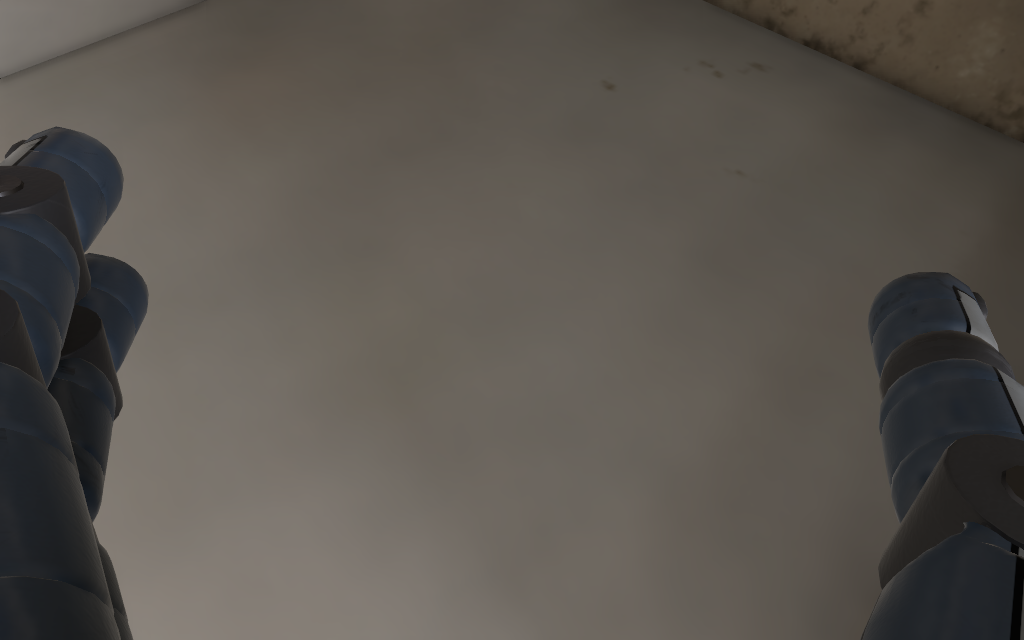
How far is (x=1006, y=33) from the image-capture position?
34.17 inches

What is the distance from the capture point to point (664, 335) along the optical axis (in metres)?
0.676

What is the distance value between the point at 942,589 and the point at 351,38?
1.018 m

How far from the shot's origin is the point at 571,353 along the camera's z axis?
655 millimetres

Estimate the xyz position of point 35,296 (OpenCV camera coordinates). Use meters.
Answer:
(-0.054, -0.003, 0.080)

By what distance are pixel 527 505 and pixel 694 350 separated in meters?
0.228

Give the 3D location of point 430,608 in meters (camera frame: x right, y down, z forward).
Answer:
(-0.059, 0.207, 0.504)

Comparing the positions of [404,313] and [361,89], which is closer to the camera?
[404,313]

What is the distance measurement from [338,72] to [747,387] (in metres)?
0.641

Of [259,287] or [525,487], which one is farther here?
[259,287]

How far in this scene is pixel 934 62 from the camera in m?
0.939

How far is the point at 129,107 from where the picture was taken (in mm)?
833

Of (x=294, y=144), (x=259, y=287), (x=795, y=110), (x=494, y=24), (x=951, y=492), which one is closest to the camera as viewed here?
(x=951, y=492)

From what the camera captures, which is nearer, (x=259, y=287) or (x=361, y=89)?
(x=259, y=287)

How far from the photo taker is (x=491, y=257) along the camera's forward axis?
72.4 centimetres

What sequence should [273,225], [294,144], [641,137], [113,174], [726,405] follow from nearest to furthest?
[113,174], [726,405], [273,225], [294,144], [641,137]

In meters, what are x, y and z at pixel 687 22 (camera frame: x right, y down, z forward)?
(0.264, -0.448, 1.055)

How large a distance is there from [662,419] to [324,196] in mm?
428

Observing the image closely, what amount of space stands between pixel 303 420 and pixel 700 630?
0.352m

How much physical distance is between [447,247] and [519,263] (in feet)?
0.252

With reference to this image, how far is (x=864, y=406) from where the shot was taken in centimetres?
64.2

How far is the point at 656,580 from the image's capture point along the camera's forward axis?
0.529 metres

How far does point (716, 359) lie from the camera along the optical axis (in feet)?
2.175
